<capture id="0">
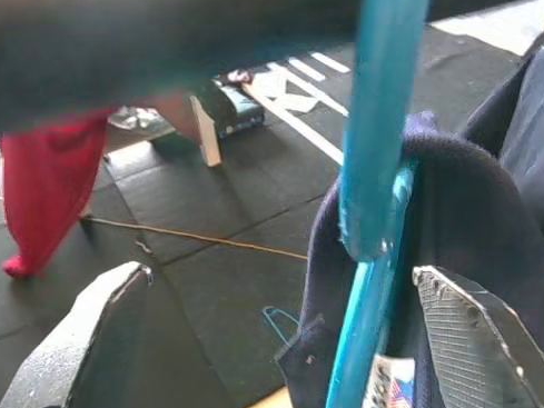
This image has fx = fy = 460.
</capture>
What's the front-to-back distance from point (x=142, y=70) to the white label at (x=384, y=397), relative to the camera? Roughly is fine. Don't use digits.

six centimetres

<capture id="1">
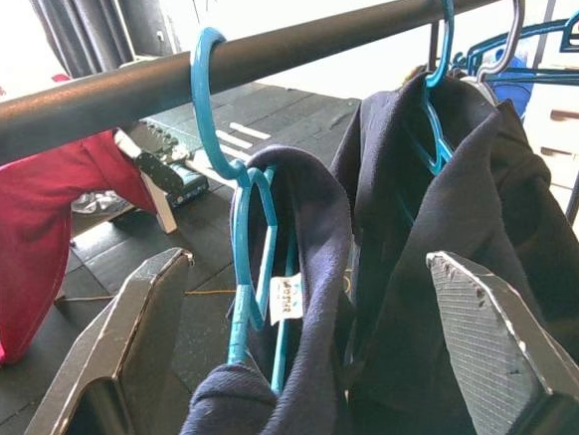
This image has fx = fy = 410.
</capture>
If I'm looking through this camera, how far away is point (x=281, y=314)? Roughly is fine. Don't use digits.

twenty-one centimetres

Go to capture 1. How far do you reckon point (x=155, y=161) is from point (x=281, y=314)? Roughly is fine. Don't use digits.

one hundred one centimetres

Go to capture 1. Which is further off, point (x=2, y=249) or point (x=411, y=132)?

point (x=2, y=249)

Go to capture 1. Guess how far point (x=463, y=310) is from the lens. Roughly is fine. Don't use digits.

nine centimetres

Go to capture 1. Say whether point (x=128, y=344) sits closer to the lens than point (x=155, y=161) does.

yes

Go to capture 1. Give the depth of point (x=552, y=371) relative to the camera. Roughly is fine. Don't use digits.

seven centimetres

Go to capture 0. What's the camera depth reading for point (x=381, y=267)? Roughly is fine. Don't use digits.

twelve centimetres

